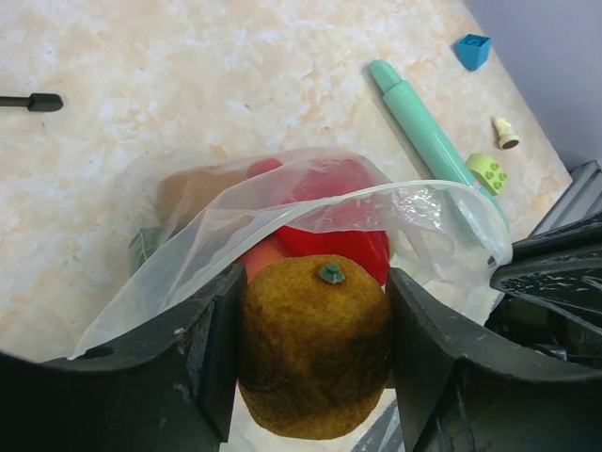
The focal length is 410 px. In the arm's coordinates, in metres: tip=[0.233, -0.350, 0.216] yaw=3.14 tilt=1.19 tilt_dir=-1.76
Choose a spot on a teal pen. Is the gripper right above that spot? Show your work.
Teal pen: at (421, 132)
Where the gripper would land: (314, 278)
Offset right in the image ≈ 0.207 m
Offset up in the image ≈ 0.192 m
Image right, in the arm's axes = (cos(yaw), sin(yaw)) = (cos(3.14), sin(3.14)) = (-1.000, 0.002)
Image up, in the arm's axes = (-sin(yaw), cos(yaw)) = (-0.002, -1.000)
Move = offset right × image right + offset up × image up = 0.207 × (-1.000, 0.002) + 0.192 × (-0.002, -1.000) = (-0.207, -0.192) m
Goal = tip + move = (0.233, -0.350) + (-0.207, -0.192) = (0.026, -0.542) m
Length of the move = √((-0.207)² + (-0.192)²) = 0.282 m
Lined up (within 0.02 m)? 0.282 ≥ 0.02, so no
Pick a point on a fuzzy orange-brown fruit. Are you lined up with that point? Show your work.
Fuzzy orange-brown fruit: at (313, 344)
Where the gripper would land: (314, 278)
Offset right in the image ≈ -0.014 m
Offset up in the image ≈ -0.022 m
Image right, in the arm's axes = (cos(yaw), sin(yaw)) = (cos(3.14), sin(3.14)) = (-1.000, 0.002)
Image up, in the arm's axes = (-sin(yaw), cos(yaw)) = (-0.002, -1.000)
Move = offset right × image right + offset up × image up = -0.014 × (-1.000, 0.002) + (-0.022) × (-0.002, -1.000) = (0.014, 0.022) m
Goal = tip + move = (0.233, -0.350) + (0.014, 0.022) = (0.247, -0.328) m
Length of the move = √(0.014² + 0.022²) = 0.026 m
Lined up (within 0.02 m)? 0.026 ≥ 0.02, so no
